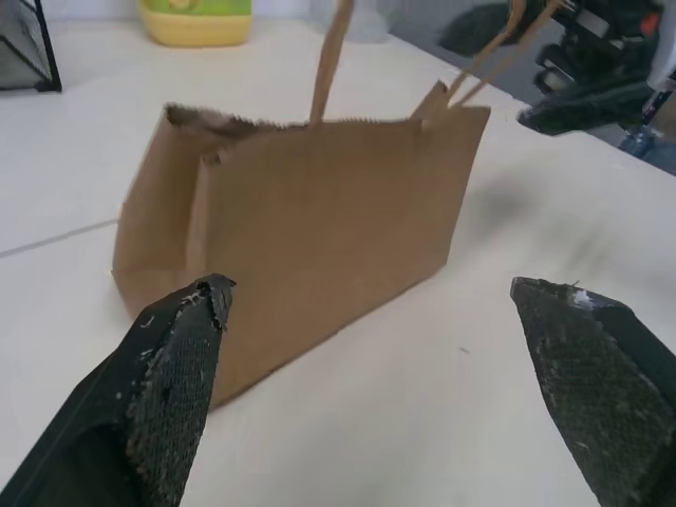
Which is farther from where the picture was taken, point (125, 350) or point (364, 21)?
point (364, 21)

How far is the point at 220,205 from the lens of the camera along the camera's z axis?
149 millimetres

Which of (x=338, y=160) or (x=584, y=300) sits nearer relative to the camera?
(x=584, y=300)

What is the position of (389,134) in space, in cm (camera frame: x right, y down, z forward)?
(2.4, -5.7, 19.6)

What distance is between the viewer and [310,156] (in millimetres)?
169

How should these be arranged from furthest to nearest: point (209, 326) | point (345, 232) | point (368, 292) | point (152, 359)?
point (368, 292) > point (345, 232) > point (209, 326) > point (152, 359)

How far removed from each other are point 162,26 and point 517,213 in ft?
1.545

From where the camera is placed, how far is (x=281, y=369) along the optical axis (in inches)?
9.21

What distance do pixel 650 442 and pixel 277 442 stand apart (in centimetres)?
17.5

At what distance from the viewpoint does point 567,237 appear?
1.274 feet

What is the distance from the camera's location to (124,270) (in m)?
0.206

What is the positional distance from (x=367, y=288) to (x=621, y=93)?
0.534ft

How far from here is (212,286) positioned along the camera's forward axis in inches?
3.63

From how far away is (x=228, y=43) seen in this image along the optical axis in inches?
22.57

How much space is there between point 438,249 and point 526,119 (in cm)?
12.1

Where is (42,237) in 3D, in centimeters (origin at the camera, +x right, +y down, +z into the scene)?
(-19.1, -1.2, 26.8)

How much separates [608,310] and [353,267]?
0.164 m

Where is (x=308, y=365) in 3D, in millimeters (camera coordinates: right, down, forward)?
(-16, 63, 238)

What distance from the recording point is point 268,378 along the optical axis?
8.98 inches

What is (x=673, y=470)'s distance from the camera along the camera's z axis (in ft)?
0.191

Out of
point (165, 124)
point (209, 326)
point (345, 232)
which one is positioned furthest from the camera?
point (345, 232)

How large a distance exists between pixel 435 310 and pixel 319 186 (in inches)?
5.84

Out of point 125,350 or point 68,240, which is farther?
point 68,240
